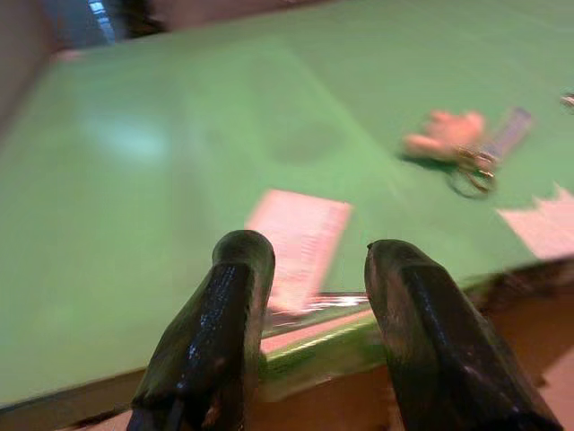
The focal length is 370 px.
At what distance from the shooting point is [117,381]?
0.589 feet

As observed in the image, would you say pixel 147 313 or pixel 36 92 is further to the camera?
pixel 36 92

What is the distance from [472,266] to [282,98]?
22.9 cm

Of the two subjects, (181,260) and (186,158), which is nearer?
(181,260)

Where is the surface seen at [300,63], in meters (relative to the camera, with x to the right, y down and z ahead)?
(0.011, -0.166, 0.395)

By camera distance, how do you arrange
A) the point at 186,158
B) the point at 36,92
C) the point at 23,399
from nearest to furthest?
the point at 23,399 < the point at 186,158 < the point at 36,92

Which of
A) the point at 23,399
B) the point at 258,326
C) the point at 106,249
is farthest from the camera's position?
the point at 106,249

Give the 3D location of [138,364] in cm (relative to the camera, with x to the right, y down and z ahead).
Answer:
(-7.5, 7.2, 17.9)

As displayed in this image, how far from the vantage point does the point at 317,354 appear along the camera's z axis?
188 mm

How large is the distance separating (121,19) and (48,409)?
2.841ft

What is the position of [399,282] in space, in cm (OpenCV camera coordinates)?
(2.3, 1.4, 7.7)

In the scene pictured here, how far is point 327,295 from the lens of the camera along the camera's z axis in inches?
7.52

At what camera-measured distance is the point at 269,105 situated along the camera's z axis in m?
0.338

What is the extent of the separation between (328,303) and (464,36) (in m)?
0.362

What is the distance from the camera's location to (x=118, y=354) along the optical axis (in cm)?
18.3

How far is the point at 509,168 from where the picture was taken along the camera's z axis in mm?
239

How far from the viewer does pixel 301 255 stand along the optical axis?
0.206 metres

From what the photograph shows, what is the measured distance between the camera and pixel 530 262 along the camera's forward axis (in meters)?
0.192

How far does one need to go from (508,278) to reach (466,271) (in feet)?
0.081

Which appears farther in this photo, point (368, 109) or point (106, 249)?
point (368, 109)

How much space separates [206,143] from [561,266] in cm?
25.9

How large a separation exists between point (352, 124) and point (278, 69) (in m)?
0.138

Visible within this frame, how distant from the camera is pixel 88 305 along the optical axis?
20.5 cm
